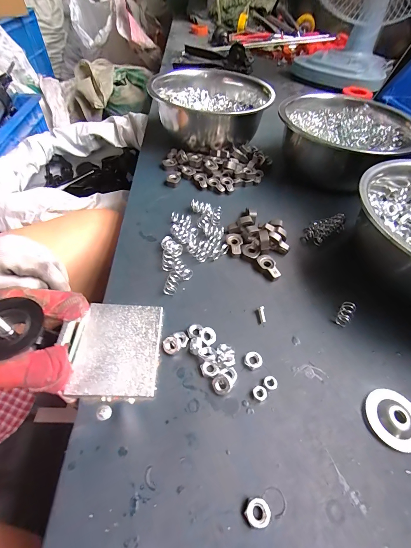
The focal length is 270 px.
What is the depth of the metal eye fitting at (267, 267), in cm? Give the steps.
Edges: (259, 255), (278, 278)
Physical size ≈ 3.0 cm
Size in the image = √((278 - 259)² + (278 - 255)²) = 30 px
Depth = focal length · physical size / size in the image = 270 · 3.0 / 30 = 27.0 cm
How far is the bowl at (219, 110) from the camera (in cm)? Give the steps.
Edges: (149, 95), (276, 95)
Physical size ≈ 19.6 cm
Size in the image = 276 - 149 = 127 px
Depth = focal length · physical size / size in the image = 270 · 19.6 / 127 = 41.7 cm
